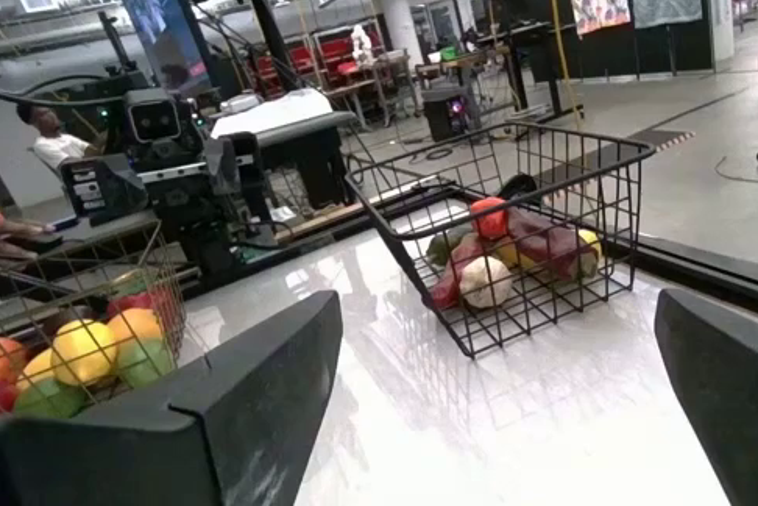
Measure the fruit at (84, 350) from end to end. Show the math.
Real span ≈ 6.1 cm
Opposite edges: (84, 320), (84, 384)
Apparent span = 384 - 320 = 64 px
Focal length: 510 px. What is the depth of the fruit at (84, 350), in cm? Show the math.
Depth = focal length · real span / apparent span = 510 · 6.1 / 64 = 48.6 cm
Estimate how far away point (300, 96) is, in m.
1.392
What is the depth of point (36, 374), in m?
0.471
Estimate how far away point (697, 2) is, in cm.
508.4
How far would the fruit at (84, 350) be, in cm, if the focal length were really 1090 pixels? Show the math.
Depth = focal length · real span / apparent span = 1090 · 6.1 / 64 = 103.9 cm
